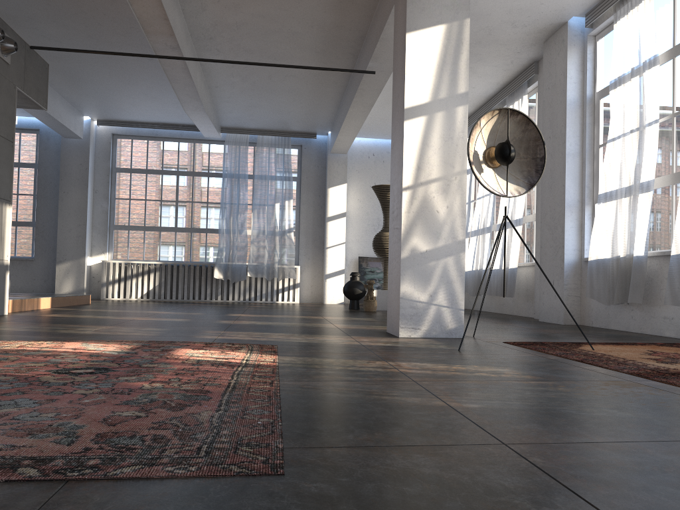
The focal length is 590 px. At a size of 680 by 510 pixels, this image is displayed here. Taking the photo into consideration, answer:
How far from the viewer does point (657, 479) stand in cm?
140

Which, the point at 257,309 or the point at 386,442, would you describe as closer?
the point at 386,442

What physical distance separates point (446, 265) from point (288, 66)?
4150 millimetres

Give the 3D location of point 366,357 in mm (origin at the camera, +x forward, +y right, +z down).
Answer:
(3632, 8, 554)

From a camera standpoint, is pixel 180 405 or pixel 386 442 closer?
pixel 386 442

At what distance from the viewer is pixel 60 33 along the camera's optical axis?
8469 millimetres

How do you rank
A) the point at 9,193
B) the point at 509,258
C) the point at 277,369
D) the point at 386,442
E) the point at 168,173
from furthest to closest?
the point at 168,173
the point at 509,258
the point at 9,193
the point at 277,369
the point at 386,442

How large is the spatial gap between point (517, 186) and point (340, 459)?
3786 mm

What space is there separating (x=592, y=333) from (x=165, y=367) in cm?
463

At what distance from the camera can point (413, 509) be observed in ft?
3.85

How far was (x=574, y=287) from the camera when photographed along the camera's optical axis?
7.62 meters

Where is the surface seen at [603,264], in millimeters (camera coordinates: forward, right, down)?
(6821, 2771, -37)

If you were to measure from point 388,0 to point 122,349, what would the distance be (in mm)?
5018

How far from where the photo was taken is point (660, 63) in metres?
6.33

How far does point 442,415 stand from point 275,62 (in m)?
8.45

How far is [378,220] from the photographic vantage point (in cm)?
1421

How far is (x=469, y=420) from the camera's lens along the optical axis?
6.47ft

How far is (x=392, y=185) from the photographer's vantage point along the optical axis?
564 centimetres

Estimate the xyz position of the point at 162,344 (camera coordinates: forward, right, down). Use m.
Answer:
(3.87, -1.33, 0.51)

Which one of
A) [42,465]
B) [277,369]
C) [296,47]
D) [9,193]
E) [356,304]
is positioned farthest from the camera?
[356,304]

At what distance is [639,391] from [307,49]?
24.9 ft

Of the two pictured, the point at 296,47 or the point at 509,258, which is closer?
the point at 296,47

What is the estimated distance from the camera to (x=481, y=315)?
9763 millimetres
